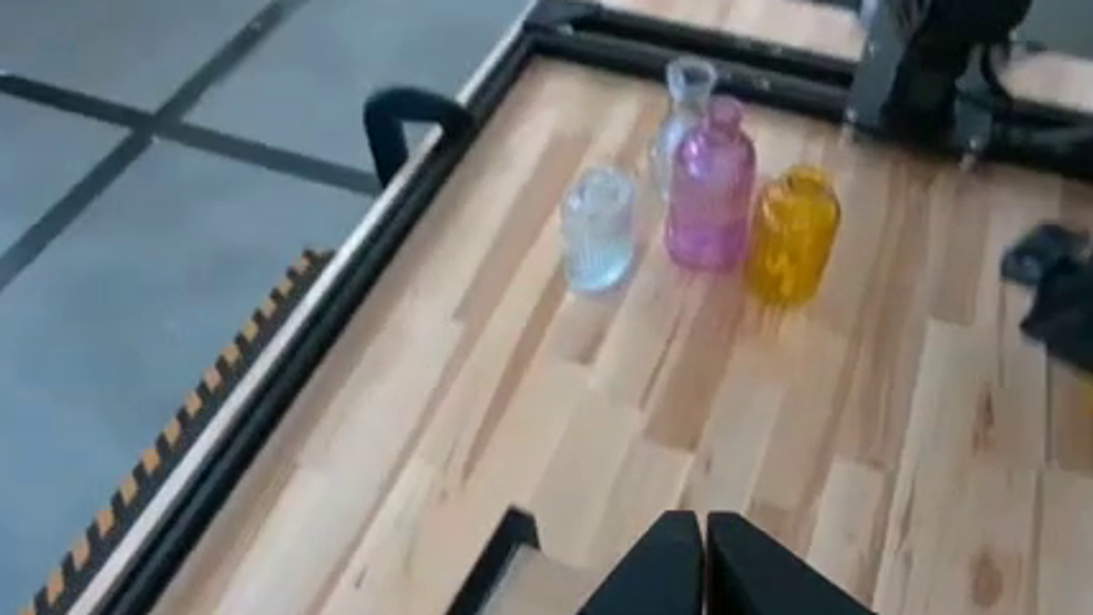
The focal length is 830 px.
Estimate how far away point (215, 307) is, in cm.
175.0
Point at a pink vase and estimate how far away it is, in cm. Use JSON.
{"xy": [711, 192], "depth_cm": 59.7}
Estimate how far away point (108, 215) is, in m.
1.91
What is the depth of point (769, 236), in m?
0.59
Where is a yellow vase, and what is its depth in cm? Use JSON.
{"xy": [795, 215], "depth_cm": 57.9}
